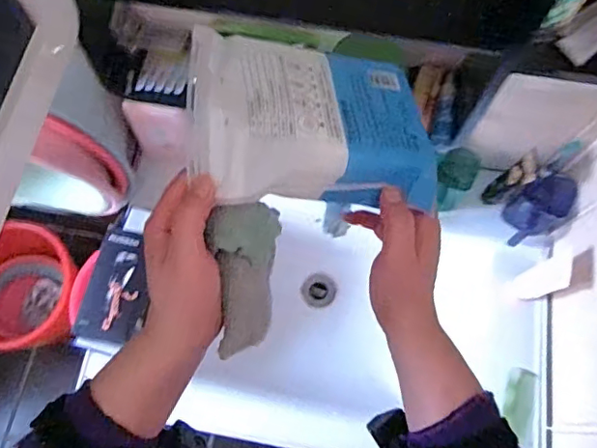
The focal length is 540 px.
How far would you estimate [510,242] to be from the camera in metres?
0.88

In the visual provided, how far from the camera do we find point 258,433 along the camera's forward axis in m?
0.97

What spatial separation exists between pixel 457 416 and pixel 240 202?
213 millimetres

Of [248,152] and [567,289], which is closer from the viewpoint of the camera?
[248,152]

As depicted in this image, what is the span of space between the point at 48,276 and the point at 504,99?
4.646 ft

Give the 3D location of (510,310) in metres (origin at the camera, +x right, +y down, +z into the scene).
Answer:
(0.334, 0.137, 0.884)

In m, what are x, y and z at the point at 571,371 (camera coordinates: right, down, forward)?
(0.376, 0.203, 0.777)

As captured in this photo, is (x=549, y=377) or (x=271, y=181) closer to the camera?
(x=271, y=181)

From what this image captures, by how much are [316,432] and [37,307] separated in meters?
1.07

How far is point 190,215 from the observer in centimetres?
34.3

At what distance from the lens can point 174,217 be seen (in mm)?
344

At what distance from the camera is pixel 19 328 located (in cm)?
159.5

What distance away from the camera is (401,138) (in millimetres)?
388

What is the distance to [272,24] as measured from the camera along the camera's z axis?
2.259ft

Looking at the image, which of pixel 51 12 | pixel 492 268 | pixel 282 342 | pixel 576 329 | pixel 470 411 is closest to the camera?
pixel 470 411

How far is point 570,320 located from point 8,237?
1489mm

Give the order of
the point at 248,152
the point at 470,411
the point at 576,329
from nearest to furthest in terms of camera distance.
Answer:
the point at 248,152, the point at 470,411, the point at 576,329

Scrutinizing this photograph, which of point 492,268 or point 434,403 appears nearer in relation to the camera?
point 434,403

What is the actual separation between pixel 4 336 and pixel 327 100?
1.55 meters

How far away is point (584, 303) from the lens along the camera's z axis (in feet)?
2.54

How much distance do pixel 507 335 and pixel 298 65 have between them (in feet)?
2.15

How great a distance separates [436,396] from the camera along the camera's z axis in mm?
389

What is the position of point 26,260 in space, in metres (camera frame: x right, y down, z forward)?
(-0.836, 0.110, 1.620)
